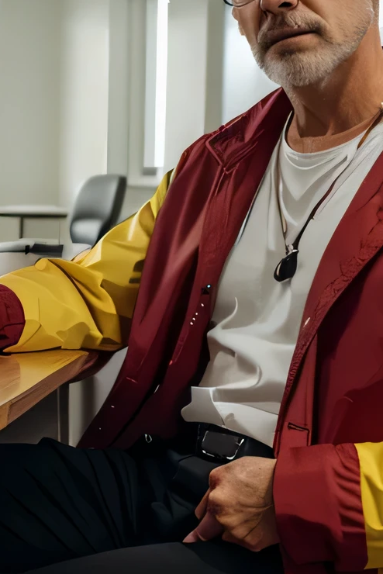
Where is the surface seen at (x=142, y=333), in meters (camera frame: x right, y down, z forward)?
(-0.08, 0.07, 1.37)

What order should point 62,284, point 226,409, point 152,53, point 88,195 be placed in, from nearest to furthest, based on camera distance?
1. point 226,409
2. point 62,284
3. point 88,195
4. point 152,53

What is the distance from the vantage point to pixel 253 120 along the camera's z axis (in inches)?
57.4

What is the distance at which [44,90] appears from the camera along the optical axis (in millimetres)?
7125

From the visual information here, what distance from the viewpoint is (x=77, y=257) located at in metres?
1.59

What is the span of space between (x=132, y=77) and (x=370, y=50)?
4788 millimetres

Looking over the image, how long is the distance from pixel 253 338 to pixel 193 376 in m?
0.14

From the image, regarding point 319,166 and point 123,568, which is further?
point 319,166

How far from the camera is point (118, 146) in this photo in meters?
5.92

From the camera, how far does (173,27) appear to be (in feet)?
16.0

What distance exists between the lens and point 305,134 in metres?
1.38

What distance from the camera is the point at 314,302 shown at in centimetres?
107

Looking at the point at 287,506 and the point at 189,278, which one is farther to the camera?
the point at 189,278

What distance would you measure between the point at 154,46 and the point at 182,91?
1131 millimetres

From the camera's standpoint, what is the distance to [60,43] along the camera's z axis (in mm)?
7083

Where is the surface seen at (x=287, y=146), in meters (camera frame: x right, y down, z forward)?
(0.15, -0.22, 1.41)

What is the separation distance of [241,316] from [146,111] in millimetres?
4773

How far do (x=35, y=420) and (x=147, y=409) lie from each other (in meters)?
0.51

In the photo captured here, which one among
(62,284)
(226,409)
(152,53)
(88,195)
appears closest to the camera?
(226,409)

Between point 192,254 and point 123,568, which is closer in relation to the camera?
point 123,568

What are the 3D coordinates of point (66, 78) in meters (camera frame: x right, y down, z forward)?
(-0.99, -1.64, 6.94)

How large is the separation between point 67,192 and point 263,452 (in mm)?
5947

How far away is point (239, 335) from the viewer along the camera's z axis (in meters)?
1.27
